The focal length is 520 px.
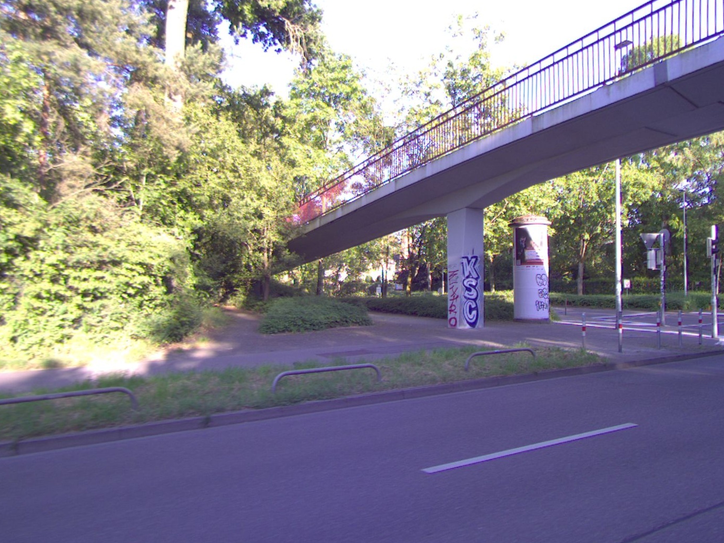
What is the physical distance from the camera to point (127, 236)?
11.5m

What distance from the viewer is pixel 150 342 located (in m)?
11.9

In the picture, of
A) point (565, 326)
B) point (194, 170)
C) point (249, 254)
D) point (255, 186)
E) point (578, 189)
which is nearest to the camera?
point (194, 170)

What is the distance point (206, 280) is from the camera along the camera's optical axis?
1861 cm

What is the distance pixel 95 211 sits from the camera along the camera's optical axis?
11282 mm

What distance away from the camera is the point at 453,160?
14.9m

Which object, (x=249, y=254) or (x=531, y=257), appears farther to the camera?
(x=249, y=254)

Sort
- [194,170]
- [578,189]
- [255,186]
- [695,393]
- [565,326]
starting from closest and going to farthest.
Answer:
[695,393] → [194,170] → [565,326] → [255,186] → [578,189]

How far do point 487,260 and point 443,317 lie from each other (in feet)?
120

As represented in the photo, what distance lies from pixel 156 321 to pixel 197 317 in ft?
10.1

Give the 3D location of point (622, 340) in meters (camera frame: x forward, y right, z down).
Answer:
(13.34, 6.76, 1.72)

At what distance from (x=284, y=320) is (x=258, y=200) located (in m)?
5.81

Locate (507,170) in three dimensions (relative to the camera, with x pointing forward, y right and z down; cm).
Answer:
(1499, 424, -280)

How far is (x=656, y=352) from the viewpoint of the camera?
1163 cm

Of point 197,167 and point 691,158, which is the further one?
point 691,158

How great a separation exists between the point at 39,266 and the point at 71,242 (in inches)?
32.0

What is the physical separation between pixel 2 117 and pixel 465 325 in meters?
12.9

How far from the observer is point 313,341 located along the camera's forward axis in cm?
1288

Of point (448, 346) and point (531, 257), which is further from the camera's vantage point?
point (531, 257)

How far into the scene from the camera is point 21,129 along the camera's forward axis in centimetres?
931

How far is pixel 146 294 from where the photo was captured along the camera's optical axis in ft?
42.2

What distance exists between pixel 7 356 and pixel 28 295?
1179mm

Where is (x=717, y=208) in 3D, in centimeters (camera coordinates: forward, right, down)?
(3576, 2476, -418)
